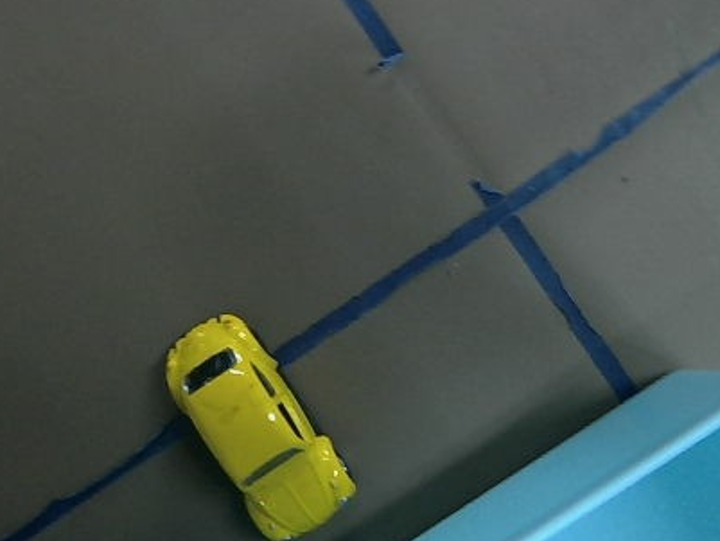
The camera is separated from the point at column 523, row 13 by 399 millimeters.
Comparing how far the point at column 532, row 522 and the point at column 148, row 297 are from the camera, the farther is the point at column 148, row 297.
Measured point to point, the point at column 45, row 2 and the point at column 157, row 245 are 130 millimeters apart.
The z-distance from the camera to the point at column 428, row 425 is 399 millimeters.
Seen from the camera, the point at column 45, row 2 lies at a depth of 403 millimeters.
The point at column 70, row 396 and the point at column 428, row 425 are 172 millimeters apart.
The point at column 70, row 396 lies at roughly 402 millimeters from the camera.
